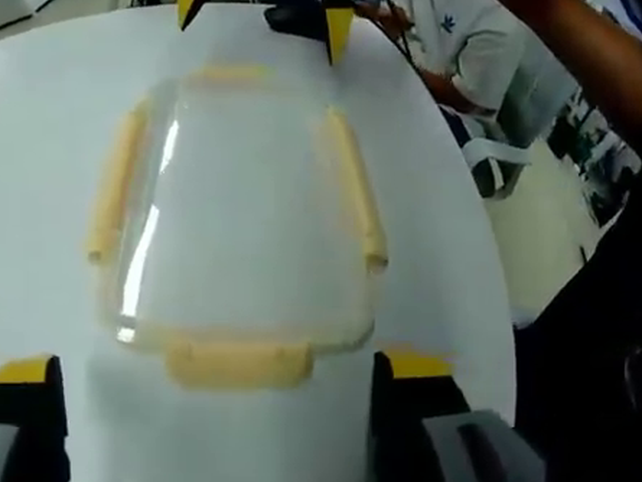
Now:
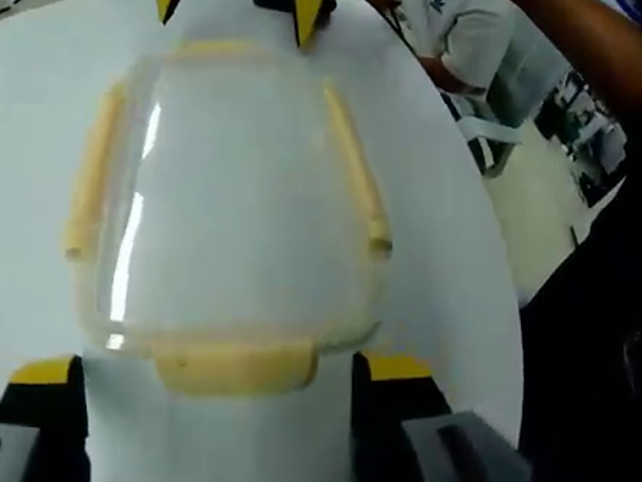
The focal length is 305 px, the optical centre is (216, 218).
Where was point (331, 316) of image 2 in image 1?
[327, 323]
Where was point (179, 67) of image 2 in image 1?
[197, 89]
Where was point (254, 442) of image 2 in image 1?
[251, 435]
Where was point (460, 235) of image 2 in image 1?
[456, 253]
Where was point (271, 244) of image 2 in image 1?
[275, 255]
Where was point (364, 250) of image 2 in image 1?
[361, 264]
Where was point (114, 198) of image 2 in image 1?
[134, 208]
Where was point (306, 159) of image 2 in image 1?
[311, 179]
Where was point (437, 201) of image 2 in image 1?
[435, 220]
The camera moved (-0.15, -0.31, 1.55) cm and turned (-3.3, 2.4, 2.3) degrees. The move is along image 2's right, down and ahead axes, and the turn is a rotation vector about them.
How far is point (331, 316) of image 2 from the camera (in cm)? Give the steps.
Match in image 1: (327, 323)
Lens distortion: too large to triangulate
Estimated depth ~ 12.6 cm
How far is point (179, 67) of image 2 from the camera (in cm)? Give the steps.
Match in image 1: (197, 89)
Lens distortion: too large to triangulate
Estimated depth ~ 21.1 cm
